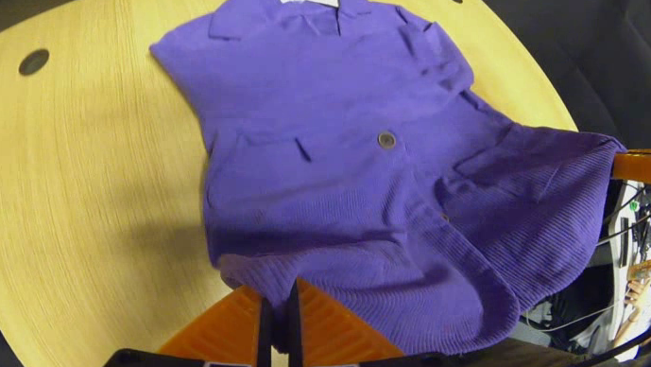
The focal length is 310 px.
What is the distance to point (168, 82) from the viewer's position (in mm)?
305

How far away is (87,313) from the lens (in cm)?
21.4

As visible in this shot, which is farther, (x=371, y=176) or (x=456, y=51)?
(x=456, y=51)

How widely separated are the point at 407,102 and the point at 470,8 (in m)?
0.460

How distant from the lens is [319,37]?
38.3 cm

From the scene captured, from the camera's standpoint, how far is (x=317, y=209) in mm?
295

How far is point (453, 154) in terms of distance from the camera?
0.366 meters

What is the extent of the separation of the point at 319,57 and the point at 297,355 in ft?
1.259

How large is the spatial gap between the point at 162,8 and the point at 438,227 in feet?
1.670

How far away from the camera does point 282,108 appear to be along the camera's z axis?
33.0 cm

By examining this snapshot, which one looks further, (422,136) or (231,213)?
(422,136)

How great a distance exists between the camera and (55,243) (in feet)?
0.740

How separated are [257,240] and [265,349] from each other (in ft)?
0.643

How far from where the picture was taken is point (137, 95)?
11.53 inches

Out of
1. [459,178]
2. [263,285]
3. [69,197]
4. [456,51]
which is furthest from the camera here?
[456,51]

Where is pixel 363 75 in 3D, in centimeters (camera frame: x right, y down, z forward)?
(5.4, -16.1, 37.7)

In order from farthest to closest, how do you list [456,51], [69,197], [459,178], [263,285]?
[456,51]
[459,178]
[69,197]
[263,285]

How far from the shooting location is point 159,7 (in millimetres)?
339

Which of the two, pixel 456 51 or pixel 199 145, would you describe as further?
pixel 456 51

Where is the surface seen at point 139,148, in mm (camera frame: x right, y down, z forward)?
(-200, -41, 281)

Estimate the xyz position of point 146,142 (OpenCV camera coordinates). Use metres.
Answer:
(-0.193, -0.049, 0.285)

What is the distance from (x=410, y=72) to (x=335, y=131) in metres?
0.171

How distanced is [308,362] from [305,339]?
1.4cm
